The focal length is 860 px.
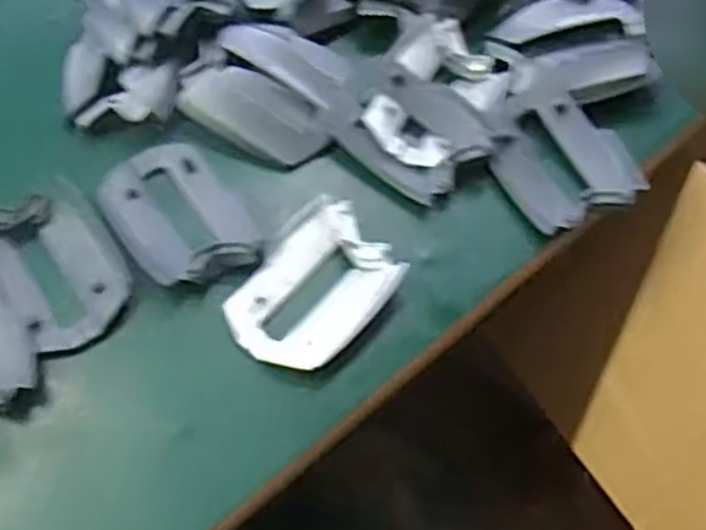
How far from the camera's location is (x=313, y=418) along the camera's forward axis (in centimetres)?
38.6

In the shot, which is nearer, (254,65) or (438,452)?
(254,65)

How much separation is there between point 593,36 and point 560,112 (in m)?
0.050

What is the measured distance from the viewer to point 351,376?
39.4 cm

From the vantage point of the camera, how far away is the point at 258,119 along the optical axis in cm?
43.5

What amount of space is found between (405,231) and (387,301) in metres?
0.050

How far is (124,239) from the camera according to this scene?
40.0cm

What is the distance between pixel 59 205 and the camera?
1.348ft

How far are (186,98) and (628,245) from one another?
26.7 cm

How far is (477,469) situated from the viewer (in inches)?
40.10

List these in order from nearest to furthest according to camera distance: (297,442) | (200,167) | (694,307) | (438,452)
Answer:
1. (297,442)
2. (200,167)
3. (694,307)
4. (438,452)

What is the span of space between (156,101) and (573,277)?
26.8 centimetres

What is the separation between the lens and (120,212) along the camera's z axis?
0.406 meters

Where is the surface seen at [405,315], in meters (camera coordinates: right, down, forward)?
(0.025, 0.024, 0.410)

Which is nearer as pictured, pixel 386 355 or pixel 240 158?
pixel 386 355

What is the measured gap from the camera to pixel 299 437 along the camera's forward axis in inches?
15.11

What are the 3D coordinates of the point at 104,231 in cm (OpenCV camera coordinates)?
(-11.5, -1.6, 40.1)

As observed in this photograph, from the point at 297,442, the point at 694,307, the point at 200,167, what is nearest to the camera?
the point at 297,442

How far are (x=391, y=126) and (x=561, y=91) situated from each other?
0.092 m

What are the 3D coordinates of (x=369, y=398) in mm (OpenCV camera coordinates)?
(8, 60, 392)

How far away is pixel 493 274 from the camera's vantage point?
422mm

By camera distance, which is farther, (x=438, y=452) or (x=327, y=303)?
(x=438, y=452)

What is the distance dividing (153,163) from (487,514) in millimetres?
722
